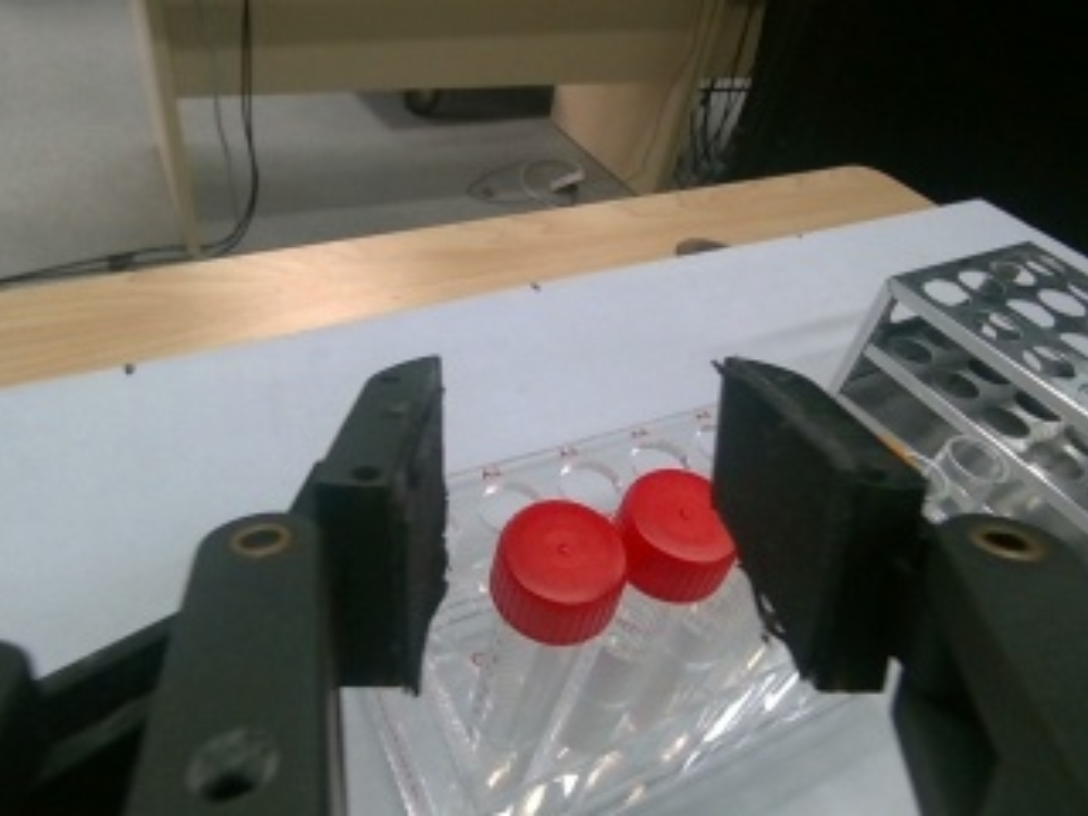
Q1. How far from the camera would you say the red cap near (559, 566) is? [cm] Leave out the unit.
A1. 11.2

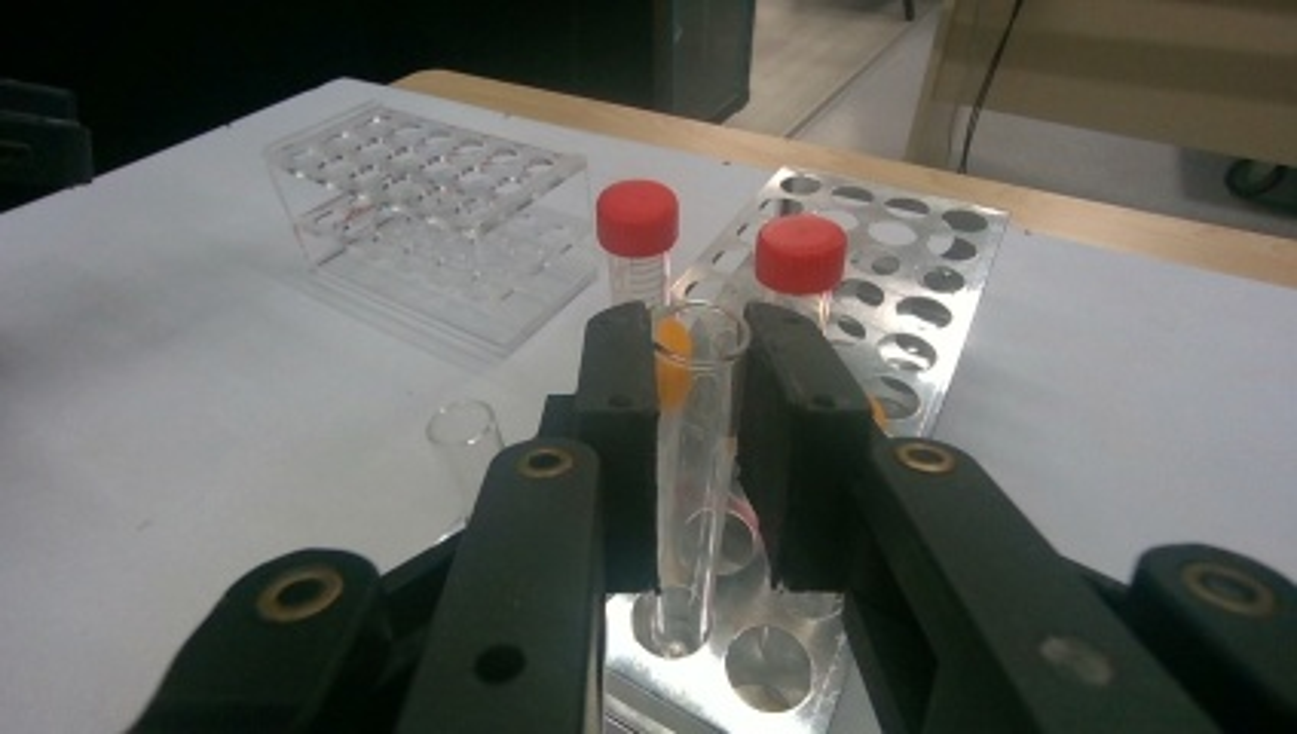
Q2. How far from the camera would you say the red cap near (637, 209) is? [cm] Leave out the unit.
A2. 16.5

